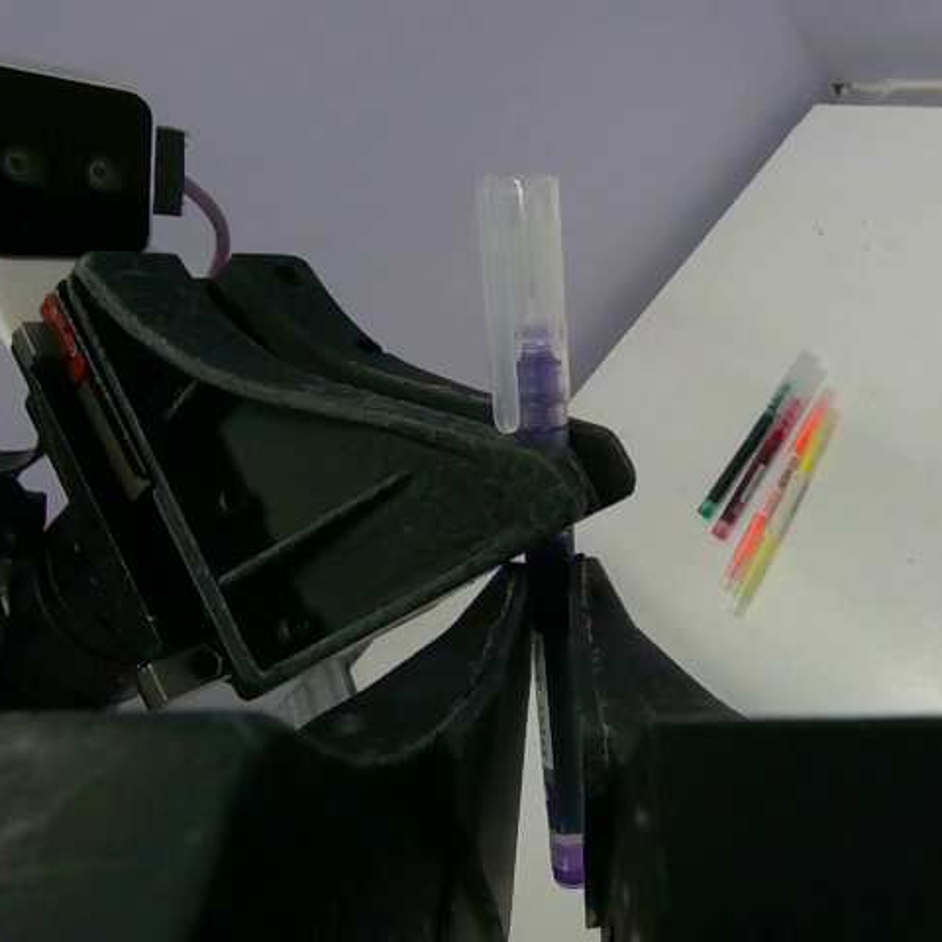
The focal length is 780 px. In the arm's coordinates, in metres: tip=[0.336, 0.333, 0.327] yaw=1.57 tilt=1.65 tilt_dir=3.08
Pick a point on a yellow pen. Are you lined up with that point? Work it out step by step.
Yellow pen: pixel (784, 515)
Spot straight below the gripper: (554, 576)
Offset right in the image ≈ -0.044 m (as if seen from straight overhead; perspective puts the point's pixel right of the landing spot)
Offset up in the image ≈ 0.245 m
Image right, in the arm's axes = (cos(yaw), sin(yaw)) = (cos(1.57), sin(1.57)) = (0.001, 1.000)
Image up, in the arm's axes = (-sin(yaw), cos(yaw)) = (-1.000, 0.001)
Move = offset right * image right + offset up * image up = -0.044 * (0.001, 1.000) + 0.245 * (-1.000, 0.001) = (-0.245, -0.044) m
Goal = tip + move = (0.336, 0.333) + (-0.245, -0.044) = (0.091, 0.289) m
Length of the move = sqrt((-0.245)^2 + (-0.044)^2) = 0.249 m
Lined up (within 0.02 m)? 0.249 >= 0.02, so no
